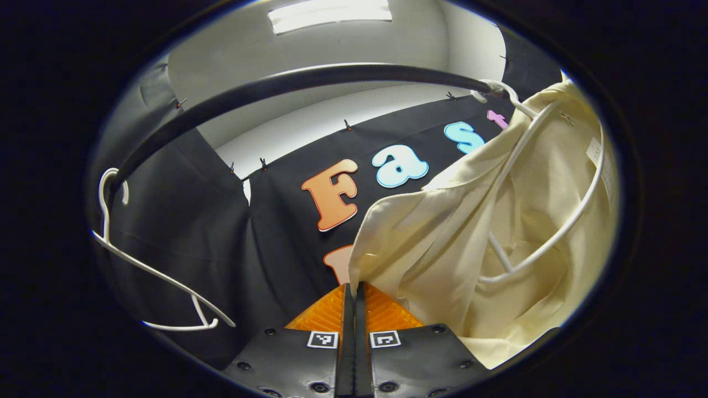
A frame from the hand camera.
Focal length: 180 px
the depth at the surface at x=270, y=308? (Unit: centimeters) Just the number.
54.9
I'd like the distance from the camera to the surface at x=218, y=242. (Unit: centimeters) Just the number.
52.6
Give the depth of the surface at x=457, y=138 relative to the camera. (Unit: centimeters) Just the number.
65.7
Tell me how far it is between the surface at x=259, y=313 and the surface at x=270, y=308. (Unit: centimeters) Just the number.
6.4
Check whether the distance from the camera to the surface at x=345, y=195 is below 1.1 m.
yes
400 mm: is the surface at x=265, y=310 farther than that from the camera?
yes
